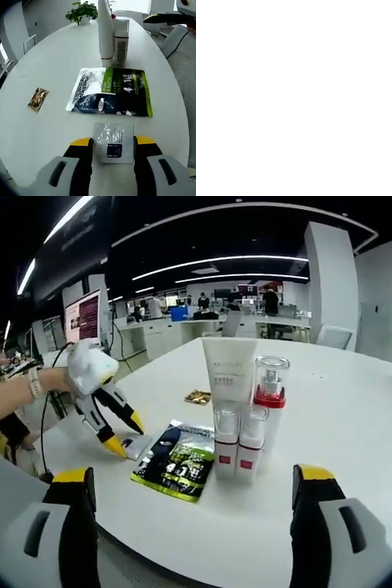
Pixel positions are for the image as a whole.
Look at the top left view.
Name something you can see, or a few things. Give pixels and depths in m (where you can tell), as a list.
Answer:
- white table [60, 53]: 0.304 m
- gold sachet [39, 99]: 0.189 m
- potted plant [83, 10]
- silver sachet [113, 142]: 0.109 m
- pouch [110, 91]: 0.161 m
- tube [105, 28]: 0.114 m

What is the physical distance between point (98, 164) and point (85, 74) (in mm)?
183

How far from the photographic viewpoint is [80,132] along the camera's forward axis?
133 mm

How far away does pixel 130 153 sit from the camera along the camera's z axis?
97 millimetres

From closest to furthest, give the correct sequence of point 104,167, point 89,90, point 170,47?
1. point 104,167
2. point 89,90
3. point 170,47

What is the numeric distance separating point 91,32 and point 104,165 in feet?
1.97

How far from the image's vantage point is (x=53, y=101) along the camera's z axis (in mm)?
177

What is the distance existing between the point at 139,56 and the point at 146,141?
0.23m

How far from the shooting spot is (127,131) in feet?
0.38

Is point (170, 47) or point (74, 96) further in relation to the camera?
point (170, 47)

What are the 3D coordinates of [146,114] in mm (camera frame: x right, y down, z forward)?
(82, 29, 128)

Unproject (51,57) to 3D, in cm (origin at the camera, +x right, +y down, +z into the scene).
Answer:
(-20.8, -16.9, 30.4)

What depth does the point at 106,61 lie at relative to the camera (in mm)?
180

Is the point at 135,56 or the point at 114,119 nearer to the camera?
the point at 114,119

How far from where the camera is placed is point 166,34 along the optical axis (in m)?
0.90

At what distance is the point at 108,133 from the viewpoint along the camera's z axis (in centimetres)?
11.8

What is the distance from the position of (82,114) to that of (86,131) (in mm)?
31

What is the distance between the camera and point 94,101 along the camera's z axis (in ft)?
0.51
